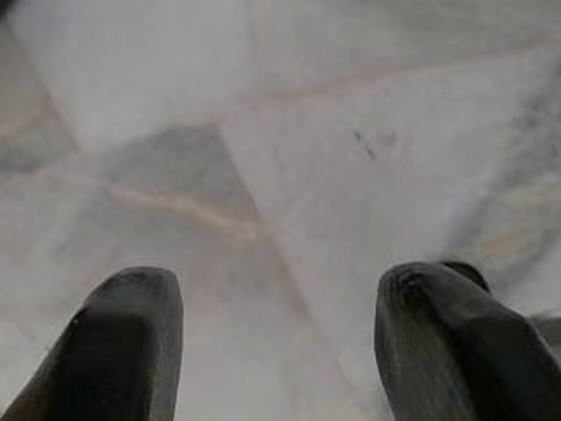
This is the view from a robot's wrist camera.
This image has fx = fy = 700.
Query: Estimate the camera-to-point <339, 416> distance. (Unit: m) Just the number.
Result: 0.632
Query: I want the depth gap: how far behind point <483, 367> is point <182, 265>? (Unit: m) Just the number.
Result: 0.575
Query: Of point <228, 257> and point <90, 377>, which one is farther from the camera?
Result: point <228, 257>
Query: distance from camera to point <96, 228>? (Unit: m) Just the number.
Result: 0.654
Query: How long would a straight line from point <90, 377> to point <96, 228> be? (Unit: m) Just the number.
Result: 0.611
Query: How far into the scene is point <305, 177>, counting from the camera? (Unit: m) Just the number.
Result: 0.629
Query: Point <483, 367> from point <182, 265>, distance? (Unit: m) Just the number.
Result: 0.587
